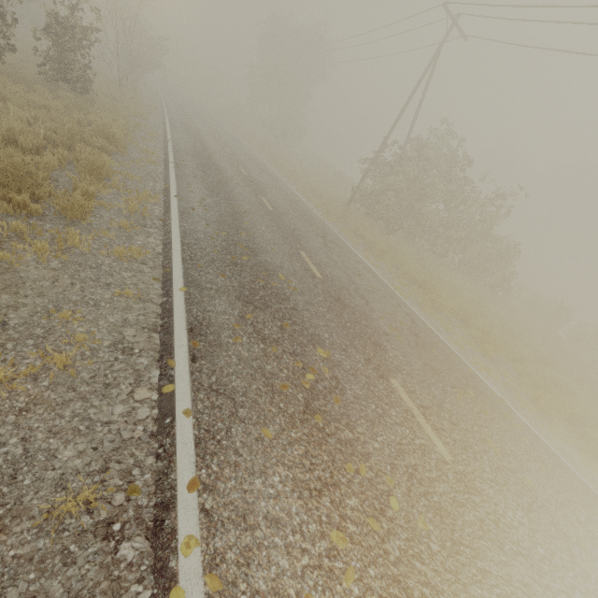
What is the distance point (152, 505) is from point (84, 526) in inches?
19.0

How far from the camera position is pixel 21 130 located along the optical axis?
285 inches

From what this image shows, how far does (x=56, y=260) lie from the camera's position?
183 inches

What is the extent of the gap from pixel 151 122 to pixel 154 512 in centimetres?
2075

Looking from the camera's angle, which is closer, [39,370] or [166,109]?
[39,370]

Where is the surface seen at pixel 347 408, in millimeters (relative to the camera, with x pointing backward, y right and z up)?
(-4309, 693, -1582)

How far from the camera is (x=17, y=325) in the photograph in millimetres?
3477

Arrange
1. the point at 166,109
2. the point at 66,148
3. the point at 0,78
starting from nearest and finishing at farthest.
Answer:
the point at 66,148
the point at 0,78
the point at 166,109

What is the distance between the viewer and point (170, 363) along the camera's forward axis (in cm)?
378

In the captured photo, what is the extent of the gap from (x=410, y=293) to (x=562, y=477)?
272 inches

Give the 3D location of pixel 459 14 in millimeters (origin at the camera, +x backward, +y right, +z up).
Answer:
(-16984, 9103, 16162)

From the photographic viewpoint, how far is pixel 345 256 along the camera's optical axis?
36.1ft

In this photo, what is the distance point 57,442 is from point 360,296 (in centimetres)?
684

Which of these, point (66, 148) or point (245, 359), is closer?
point (245, 359)

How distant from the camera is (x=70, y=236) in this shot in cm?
518

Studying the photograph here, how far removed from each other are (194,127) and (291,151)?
28140 millimetres

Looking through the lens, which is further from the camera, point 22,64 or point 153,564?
point 22,64

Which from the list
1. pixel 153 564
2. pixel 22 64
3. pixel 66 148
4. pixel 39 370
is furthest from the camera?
pixel 22 64

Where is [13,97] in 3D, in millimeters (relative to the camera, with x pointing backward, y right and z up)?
(-8805, -8406, 5929)

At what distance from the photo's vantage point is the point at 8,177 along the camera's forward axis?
5.30 meters

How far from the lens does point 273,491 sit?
9.74 feet

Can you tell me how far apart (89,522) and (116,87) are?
2775cm
